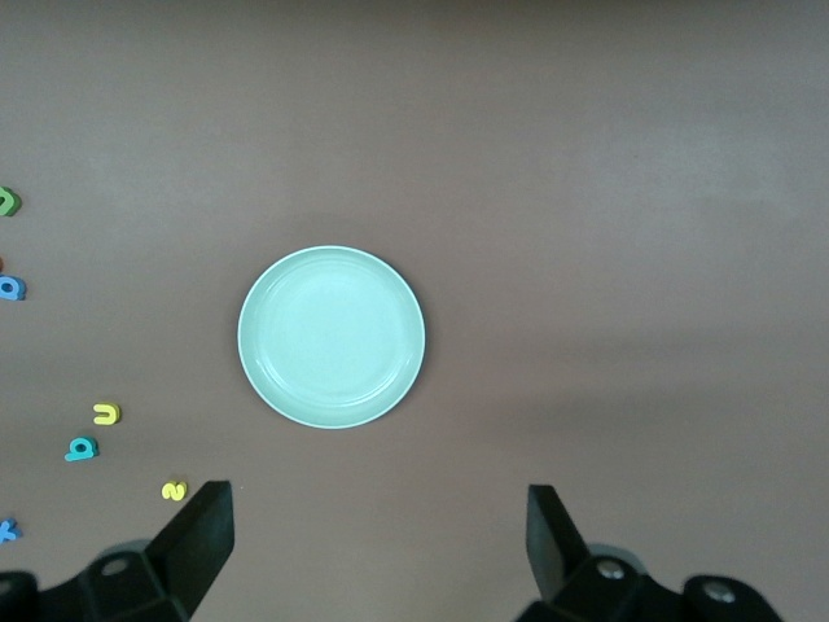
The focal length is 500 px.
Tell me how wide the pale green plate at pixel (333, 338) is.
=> 20.0 centimeters, roughly.
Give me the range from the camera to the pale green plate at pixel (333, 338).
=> About 55.5 centimeters.
